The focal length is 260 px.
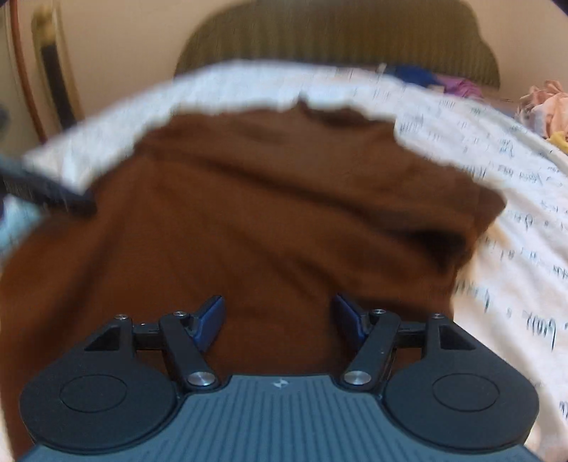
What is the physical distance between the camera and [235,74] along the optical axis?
1.990 feet

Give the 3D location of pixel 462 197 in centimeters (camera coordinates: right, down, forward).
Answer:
(16.9, -3.9, 20.3)

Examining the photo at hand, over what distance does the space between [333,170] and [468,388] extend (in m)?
0.239

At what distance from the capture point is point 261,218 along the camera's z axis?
214mm

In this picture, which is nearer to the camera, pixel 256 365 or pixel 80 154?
pixel 256 365

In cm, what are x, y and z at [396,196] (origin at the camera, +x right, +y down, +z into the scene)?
(10.2, -3.7, 21.5)

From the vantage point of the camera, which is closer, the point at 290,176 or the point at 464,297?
the point at 464,297

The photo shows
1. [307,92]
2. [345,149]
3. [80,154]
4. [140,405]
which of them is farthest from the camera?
[307,92]

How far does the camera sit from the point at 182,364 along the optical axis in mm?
60

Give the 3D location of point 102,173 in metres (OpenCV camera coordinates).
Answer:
(-0.241, -0.090, 0.294)

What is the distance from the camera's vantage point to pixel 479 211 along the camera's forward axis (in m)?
0.181

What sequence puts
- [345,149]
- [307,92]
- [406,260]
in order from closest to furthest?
[406,260] < [345,149] < [307,92]

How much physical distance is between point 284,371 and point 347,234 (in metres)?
0.110

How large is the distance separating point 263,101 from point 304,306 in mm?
420

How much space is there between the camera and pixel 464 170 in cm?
26.1

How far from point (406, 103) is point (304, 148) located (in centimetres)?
28.5

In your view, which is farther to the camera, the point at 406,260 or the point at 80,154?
the point at 80,154

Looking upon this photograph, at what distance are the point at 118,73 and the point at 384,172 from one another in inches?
44.64

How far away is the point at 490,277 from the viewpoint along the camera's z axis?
0.154 meters

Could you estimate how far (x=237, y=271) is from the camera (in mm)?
174

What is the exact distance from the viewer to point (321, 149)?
0.294 meters

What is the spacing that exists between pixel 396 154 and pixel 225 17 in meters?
1.006

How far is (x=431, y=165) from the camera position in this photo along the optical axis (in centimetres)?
26.8
